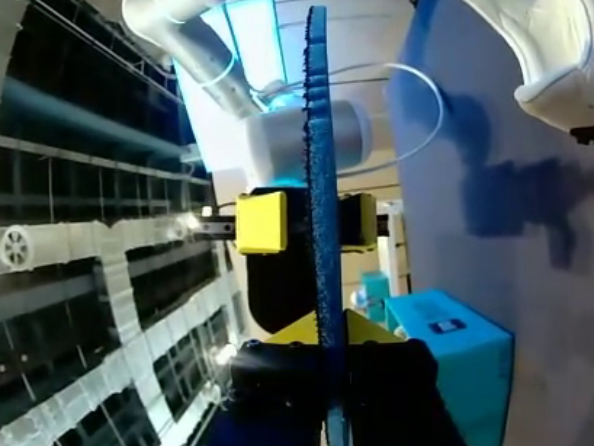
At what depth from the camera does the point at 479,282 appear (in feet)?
1.49

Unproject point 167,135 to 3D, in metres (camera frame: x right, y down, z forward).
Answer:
(-2.757, -1.745, 5.869)

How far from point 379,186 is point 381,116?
1.716 feet

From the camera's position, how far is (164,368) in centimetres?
505.1

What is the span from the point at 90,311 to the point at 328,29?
5.02 meters

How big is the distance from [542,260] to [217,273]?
7.34 m

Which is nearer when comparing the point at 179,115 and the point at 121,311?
the point at 121,311

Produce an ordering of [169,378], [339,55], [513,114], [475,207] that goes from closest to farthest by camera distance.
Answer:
[513,114] → [475,207] → [339,55] → [169,378]

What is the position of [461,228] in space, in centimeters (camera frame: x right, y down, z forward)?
(30.6, 1.6, 52.0)

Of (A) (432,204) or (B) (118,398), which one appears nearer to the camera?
(A) (432,204)

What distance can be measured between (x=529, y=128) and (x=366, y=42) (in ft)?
7.06

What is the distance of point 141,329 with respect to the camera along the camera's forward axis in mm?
4819

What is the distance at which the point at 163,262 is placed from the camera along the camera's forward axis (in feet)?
18.84

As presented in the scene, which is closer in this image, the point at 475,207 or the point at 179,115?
the point at 475,207

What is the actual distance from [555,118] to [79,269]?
17.431ft

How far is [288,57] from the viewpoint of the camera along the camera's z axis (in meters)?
2.05

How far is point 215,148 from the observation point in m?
1.86

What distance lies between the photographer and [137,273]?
503.3cm

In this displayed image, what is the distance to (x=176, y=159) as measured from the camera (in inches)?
254.09

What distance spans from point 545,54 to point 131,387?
19.413 ft

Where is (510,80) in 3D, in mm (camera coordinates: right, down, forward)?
(255, -169, 275)

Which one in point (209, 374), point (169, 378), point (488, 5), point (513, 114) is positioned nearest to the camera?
point (488, 5)

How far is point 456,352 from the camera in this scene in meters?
0.35
